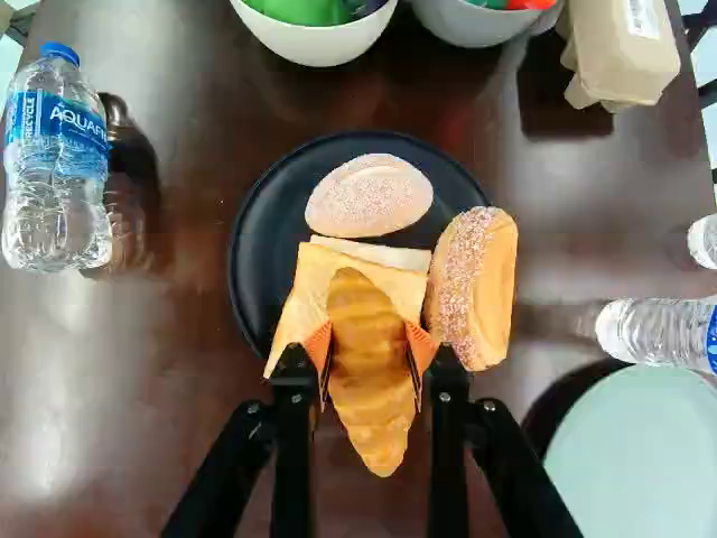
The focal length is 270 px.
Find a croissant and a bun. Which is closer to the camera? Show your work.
Croissant: pixel (370, 382), depth: about 16.5 cm
Bun: pixel (473, 281), depth: about 20.3 cm
Compare the depths: 16.5 < 20.3
Answer: croissant
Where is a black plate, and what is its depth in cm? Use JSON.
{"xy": [252, 240], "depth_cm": 23.9}
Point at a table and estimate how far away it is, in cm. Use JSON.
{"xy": [169, 392], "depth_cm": 22.5}
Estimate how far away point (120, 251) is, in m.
0.232
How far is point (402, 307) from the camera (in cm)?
21.6
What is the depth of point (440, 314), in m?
0.211
